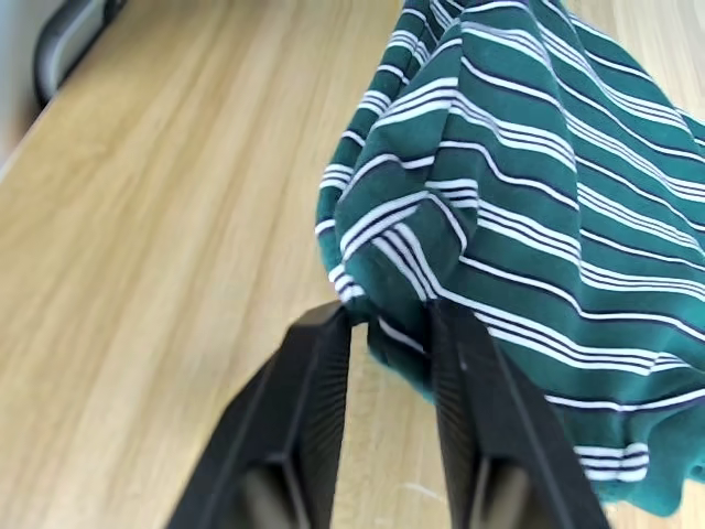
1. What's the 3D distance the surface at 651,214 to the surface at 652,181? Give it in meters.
0.026 metres
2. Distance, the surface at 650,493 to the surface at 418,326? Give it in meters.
0.126 metres
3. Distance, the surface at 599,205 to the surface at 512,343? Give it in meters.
0.102 metres
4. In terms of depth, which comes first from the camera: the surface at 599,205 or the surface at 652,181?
the surface at 599,205
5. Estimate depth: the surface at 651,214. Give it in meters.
0.184 metres
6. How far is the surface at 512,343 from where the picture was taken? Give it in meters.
0.119 metres
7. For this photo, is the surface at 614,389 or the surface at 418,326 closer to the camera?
the surface at 418,326
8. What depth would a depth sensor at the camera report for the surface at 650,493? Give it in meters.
0.129 metres
